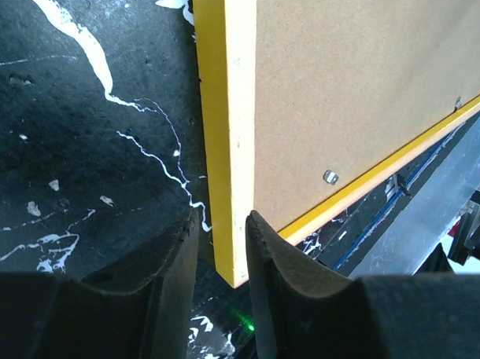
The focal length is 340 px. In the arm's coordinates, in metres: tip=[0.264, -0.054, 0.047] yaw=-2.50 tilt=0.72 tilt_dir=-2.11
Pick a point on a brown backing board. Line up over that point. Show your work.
Brown backing board: at (377, 49)
Where the gripper would land: (182, 182)
Gap right in the image ≈ 0.131 m
Gap up in the image ≈ 0.045 m
Image right, in the arm's axes = (cos(yaw), sin(yaw)) = (cos(-2.50), sin(-2.50)) = (-0.801, -0.598)
Image up, in the arm's axes = (-sin(yaw), cos(yaw)) = (0.598, -0.801)
Move = gap right · image right + gap up · image up = 0.131 · (-0.801, -0.598) + 0.045 · (0.598, -0.801) = (-0.078, -0.114) m
New position = tip + move = (0.264, -0.054) + (-0.078, -0.114) = (0.186, -0.168) m
Distance to move = √((-0.078)² + (-0.114)²) = 0.138 m
Already lined up (within 0.02 m)? 0.138 ≥ 0.02, so no
